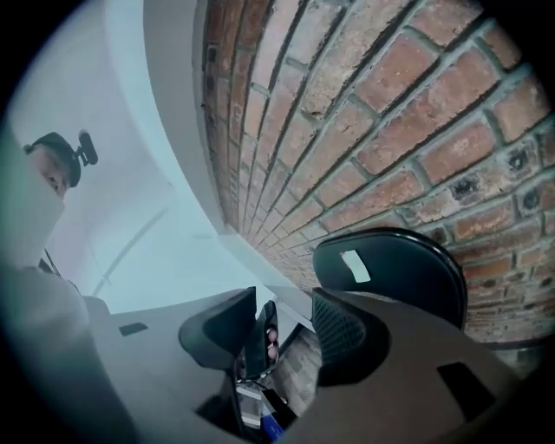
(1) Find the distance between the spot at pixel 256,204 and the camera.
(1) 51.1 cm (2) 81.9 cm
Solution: 1
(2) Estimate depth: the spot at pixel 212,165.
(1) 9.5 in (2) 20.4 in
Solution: 2
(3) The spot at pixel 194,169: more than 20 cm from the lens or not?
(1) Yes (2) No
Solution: 1
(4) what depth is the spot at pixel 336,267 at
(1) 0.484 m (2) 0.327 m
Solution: 2
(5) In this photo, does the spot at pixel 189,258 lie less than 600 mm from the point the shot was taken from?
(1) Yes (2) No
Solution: 2
